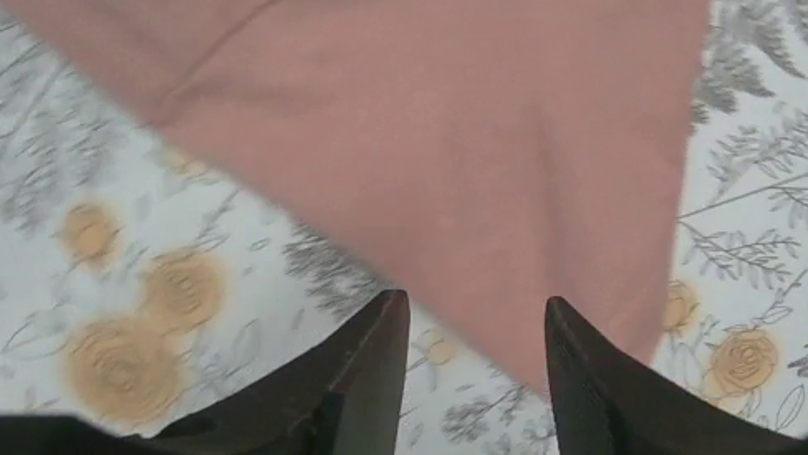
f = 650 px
How far are the fingers' ends from the pink cloth at 429,32? No need to be exact.
117 mm

